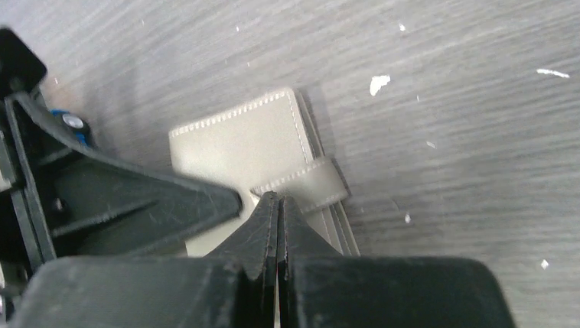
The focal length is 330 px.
**From where this photo was taken, how far away is the surface at 415,189 (cm)? Just the number.**
14.5

**how far apart the surface at 213,141 and the surface at 57,196
(in cm) Just the number.**
7.6

**If I'm looking through this camera, how far away is the surface at 452,85 (cm)? Just the number.**
14.1

**If I'm looking through this camera, how far away is the surface at 357,43 (cm)? Just the number.**
16.4

**How far away from the viewer does the surface at 57,196 sit (cm)? Just the number.**
15.1

**At what distance from the camera does the surface at 361,212 appear (cm)? Just the number.**
15.6

